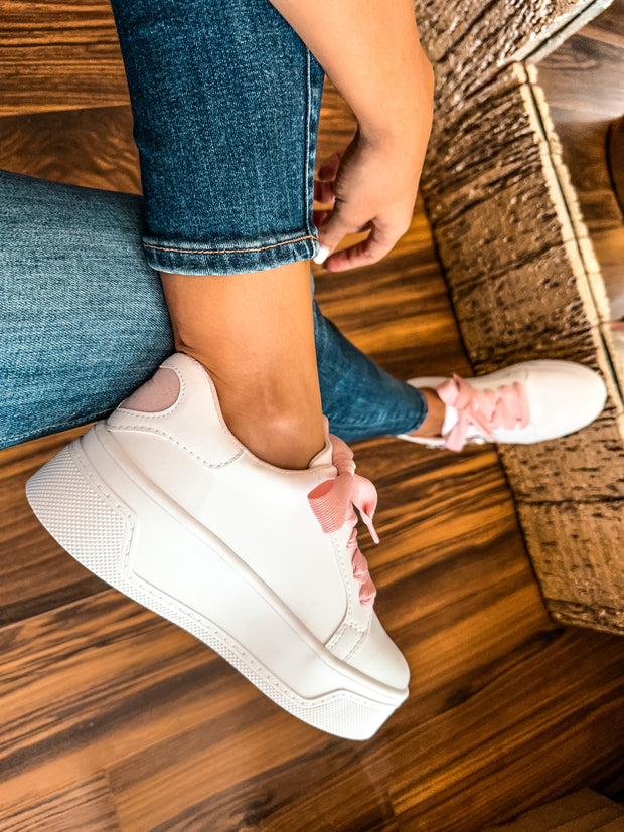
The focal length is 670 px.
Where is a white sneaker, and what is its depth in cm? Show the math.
Pixel: (232, 547)
Edges: (94, 427), (402, 698)
Span in pixels = √((402 - 94)² + (698 - 427)²) = 410 px
True span ≈ 24.9 cm
Depth = focal length × true span / span in pixels = 670 × 24.9 / 410 = 40.7 cm
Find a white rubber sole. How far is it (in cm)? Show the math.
Pixel: (189, 598)
Edges: (44, 465), (376, 730)
Span in pixels = √((376 - 44)² + (730 - 465)²) = 425 px
True span ≈ 26.0 cm
Depth = focal length × true span / span in pixels = 670 × 26.0 / 425 = 41.0 cm
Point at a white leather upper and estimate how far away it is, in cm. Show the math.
Pixel: (258, 516)
Edges: (122, 404), (406, 682)
Span in pixels = √((406 - 122)² + (682 - 404)²) = 397 px
True span ≈ 23.6 cm
Depth = focal length × true span / span in pixels = 670 × 23.6 / 397 = 39.8 cm
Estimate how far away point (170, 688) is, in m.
0.61
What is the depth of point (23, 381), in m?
0.33
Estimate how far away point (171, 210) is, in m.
0.32
